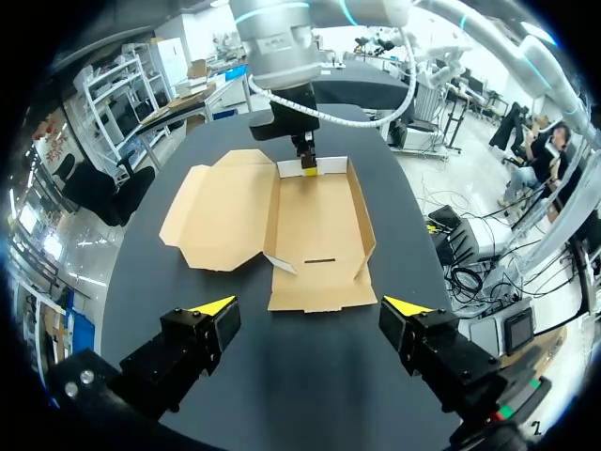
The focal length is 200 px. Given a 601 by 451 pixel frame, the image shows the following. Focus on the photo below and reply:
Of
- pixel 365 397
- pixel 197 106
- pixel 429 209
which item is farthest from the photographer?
pixel 429 209

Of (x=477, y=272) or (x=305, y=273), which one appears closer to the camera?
(x=305, y=273)

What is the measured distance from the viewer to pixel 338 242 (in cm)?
30.7

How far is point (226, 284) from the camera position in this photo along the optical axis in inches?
11.06

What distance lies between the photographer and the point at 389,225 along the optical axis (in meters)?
0.32

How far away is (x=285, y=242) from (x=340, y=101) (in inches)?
41.72

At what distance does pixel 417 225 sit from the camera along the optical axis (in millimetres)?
315

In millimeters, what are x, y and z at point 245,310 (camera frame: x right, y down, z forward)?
(-92, 112, 257)

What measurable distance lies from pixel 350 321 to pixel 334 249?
4.41 inches

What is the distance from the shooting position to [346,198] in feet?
1.16

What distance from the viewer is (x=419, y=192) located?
135.4cm

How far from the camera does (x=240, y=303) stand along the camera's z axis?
263 mm

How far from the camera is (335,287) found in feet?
0.88

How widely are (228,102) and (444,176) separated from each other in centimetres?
339.6

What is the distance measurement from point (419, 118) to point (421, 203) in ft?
2.84

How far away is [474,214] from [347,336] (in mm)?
1677

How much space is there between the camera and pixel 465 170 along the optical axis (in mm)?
1510

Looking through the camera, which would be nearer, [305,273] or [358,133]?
[305,273]

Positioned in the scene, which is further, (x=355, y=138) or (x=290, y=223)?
(x=355, y=138)

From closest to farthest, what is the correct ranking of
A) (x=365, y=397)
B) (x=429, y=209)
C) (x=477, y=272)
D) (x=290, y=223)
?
(x=365, y=397), (x=290, y=223), (x=477, y=272), (x=429, y=209)

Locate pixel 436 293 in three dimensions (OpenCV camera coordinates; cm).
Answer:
(19.4, 9.4, 24.7)

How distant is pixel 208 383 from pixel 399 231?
390mm

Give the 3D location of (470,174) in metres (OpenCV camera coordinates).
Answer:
(1.664, -0.605, 1.480)
